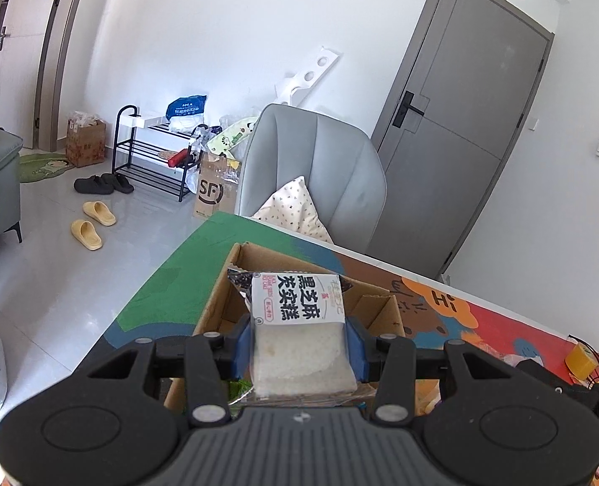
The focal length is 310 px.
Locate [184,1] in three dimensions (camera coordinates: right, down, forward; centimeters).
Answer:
(-73.2, -154.5, 144.5)

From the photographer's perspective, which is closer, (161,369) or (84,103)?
(161,369)

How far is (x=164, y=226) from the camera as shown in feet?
5.352

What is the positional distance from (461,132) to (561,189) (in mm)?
729

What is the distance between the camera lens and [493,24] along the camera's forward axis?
122.2 centimetres

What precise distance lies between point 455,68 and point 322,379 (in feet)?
6.232

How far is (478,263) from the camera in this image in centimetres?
162.5

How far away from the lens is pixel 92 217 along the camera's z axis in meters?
1.426

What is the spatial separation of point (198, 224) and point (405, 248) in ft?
4.308

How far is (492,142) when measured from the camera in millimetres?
1571

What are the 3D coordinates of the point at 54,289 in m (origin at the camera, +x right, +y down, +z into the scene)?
(-1.035, 0.189, 1.006)

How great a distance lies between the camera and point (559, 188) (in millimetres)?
1061

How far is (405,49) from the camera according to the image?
143.7 centimetres

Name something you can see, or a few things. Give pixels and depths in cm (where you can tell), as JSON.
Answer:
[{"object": "shoe rack", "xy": [149, 151], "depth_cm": 190.4}, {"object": "white rice-cake packet", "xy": [300, 327], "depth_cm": 12.8}, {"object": "open cardboard box", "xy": [220, 298]}, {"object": "grey armchair", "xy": [326, 164], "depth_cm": 88.5}]

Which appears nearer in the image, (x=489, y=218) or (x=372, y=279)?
(x=372, y=279)

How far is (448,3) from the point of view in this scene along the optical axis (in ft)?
4.053

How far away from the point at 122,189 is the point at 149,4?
1.303 metres

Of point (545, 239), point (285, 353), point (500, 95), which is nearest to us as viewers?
point (285, 353)
